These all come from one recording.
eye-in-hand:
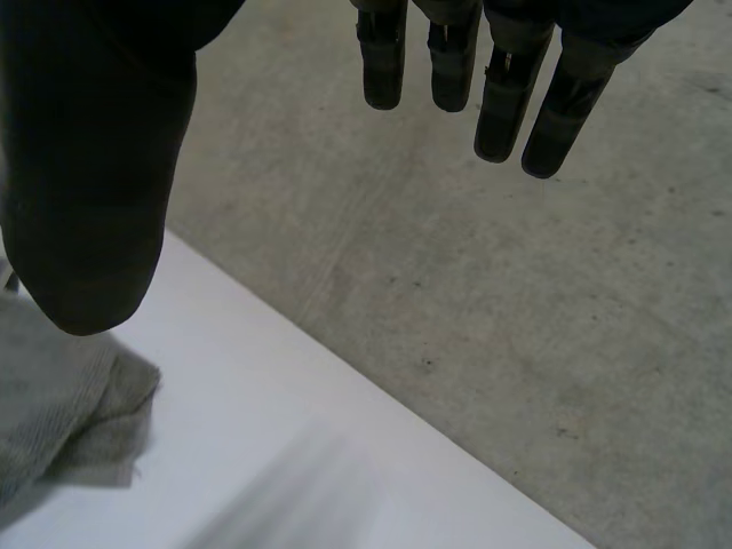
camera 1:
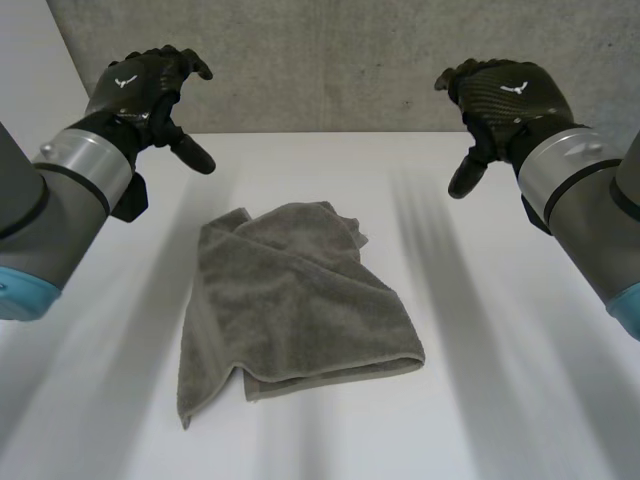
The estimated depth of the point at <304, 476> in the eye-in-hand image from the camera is 46.7 centimeters.
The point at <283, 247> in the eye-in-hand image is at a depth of 74.0 centimeters.
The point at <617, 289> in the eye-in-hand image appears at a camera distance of 58.1 centimeters.
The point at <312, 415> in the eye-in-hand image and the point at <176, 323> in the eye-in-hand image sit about 21.2 centimeters from each other.
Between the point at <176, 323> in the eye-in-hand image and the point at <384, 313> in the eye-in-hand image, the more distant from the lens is the point at <384, 313> in the eye-in-hand image.
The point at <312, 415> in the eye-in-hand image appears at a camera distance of 55.6 centimeters.
